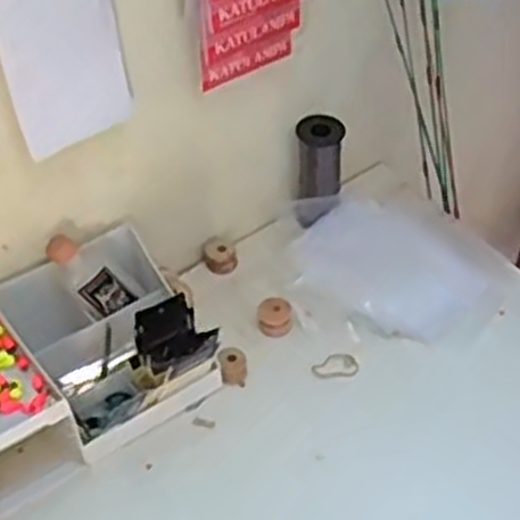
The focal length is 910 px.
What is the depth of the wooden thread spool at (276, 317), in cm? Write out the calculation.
Endpoints: (274, 296), (274, 337)
Actual size ≈ 4.1 cm
Size in pixels = 337 - 296 = 41 px
Depth = focal length · actual size / size in pixels = 910 · 4.1 / 41 = 91.0 cm
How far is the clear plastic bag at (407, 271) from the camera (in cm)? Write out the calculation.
Endpoints: (301, 232), (494, 314)
Actual size ≈ 21.4 cm
Size in pixels = √((494 - 301)² + (314 - 232)²) = 210 px
Depth = focal length · actual size / size in pixels = 910 · 21.4 / 210 = 92.7 cm
